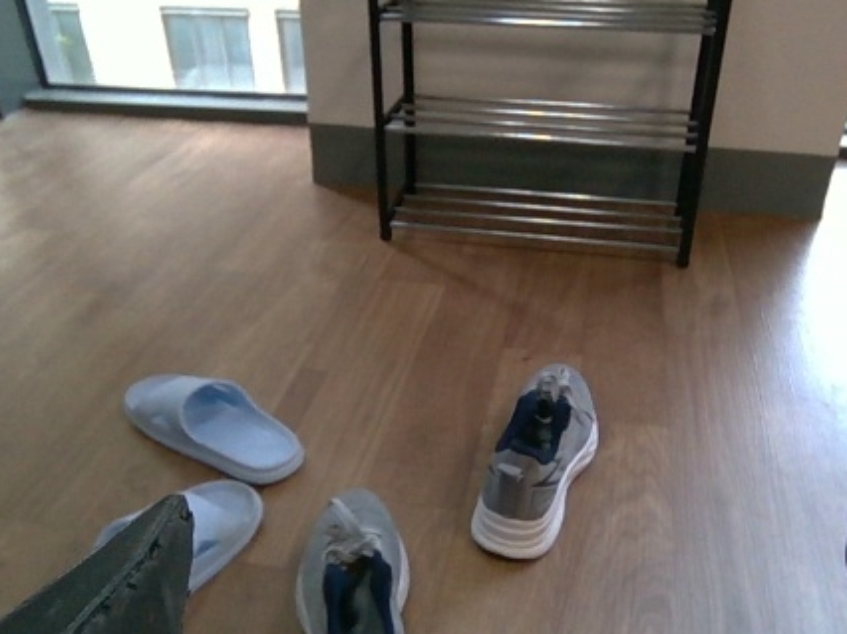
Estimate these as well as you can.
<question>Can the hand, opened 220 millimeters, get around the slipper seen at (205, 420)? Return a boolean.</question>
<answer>true</answer>
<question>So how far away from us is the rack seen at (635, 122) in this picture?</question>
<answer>1324 millimeters, roughly.</answer>
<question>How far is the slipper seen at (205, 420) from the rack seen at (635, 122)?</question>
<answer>That's roughly 871 millimeters.</answer>
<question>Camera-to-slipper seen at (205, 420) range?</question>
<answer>842 millimeters from the camera.</answer>
